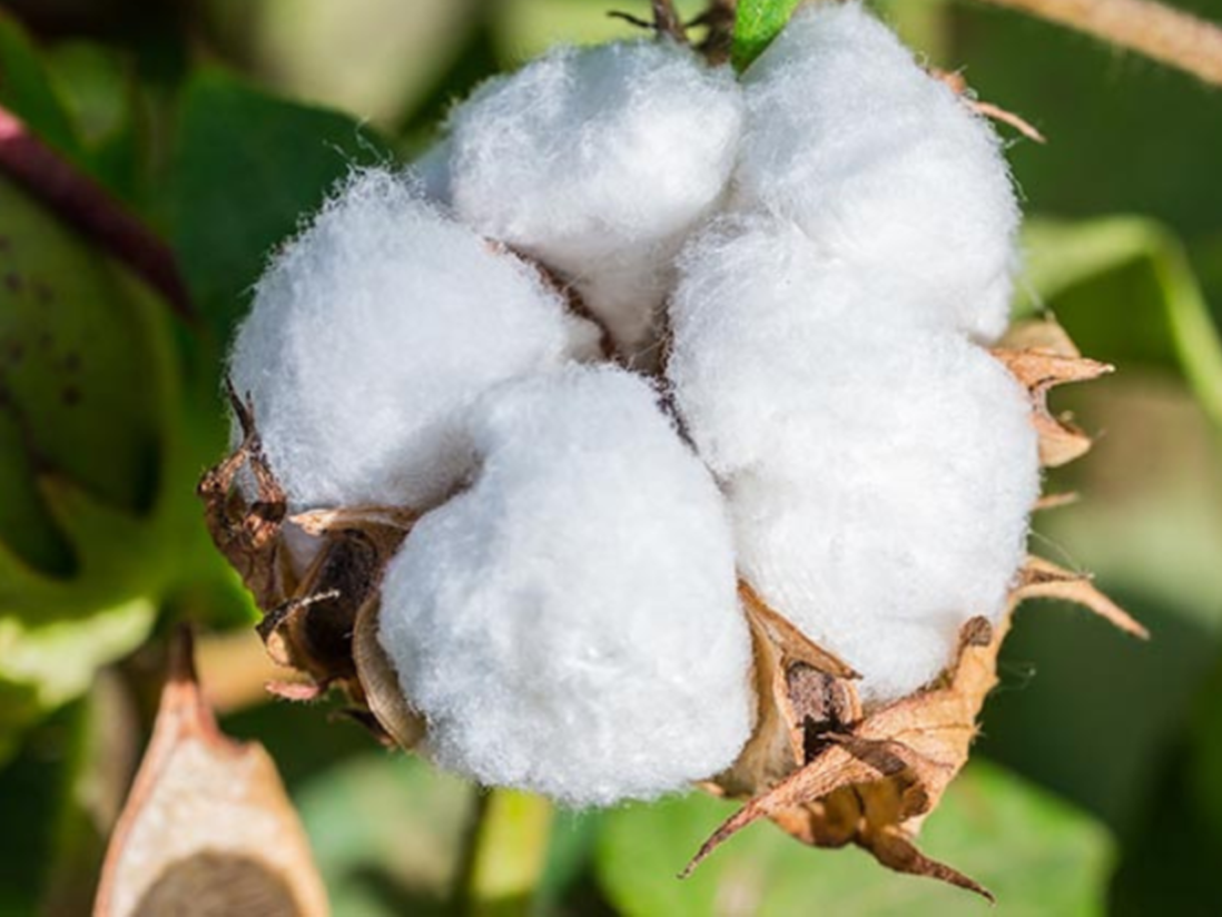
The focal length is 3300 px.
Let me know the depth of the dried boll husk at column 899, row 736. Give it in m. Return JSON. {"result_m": 0.250}
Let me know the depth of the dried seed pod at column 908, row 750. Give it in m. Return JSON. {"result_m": 0.250}
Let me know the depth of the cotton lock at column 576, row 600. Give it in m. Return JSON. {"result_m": 0.235}
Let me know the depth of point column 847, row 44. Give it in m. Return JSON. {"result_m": 0.259}
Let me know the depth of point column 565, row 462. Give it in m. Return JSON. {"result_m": 0.237}
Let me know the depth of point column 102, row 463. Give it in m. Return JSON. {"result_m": 0.318}
